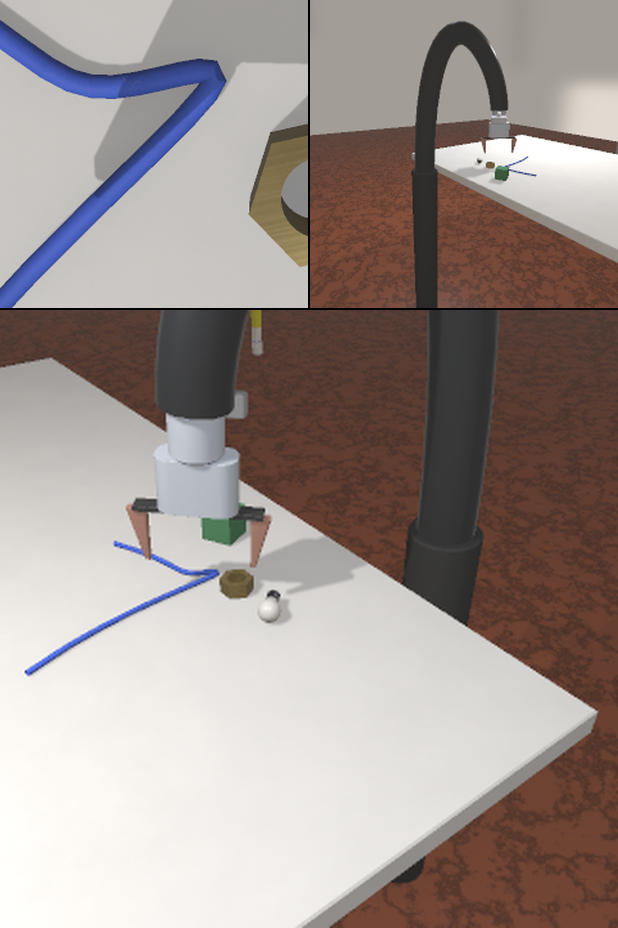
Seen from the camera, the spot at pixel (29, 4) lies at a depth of 182 mm.
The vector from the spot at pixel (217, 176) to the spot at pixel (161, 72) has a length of 32 mm.
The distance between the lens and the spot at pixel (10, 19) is 184 mm.
